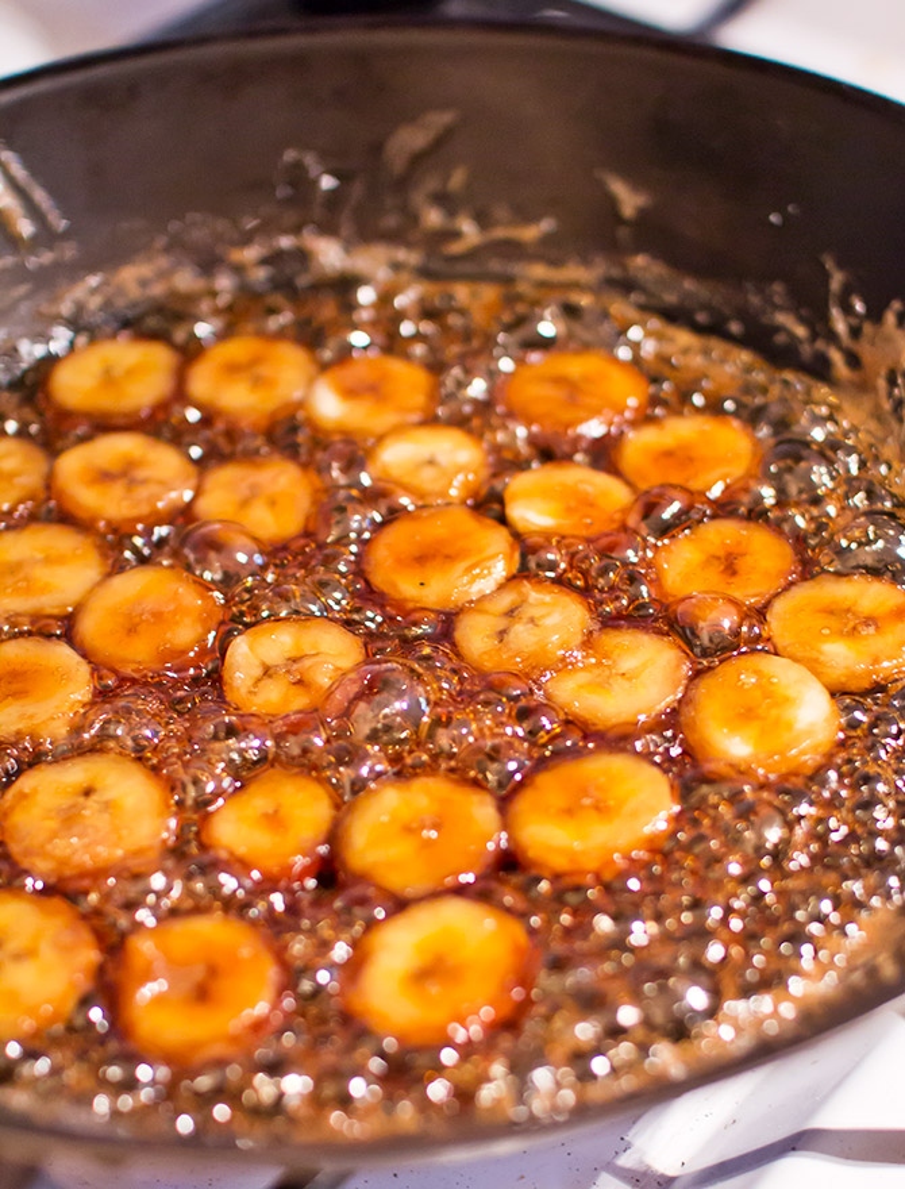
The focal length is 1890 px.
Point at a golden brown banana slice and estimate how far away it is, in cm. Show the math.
Position in the image: (439, 970)
Endpoints: (345, 995), (531, 947)
Span in the image = sqrt((531 - 345)^2 + (995 - 947)^2) = 192 px
True span ≈ 3.1 cm
Depth = focal length * true span / span in the image = 1890 * 3.1 / 192 = 30.5 cm
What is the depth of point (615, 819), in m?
0.324
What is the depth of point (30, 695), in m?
0.353
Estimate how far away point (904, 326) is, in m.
0.403
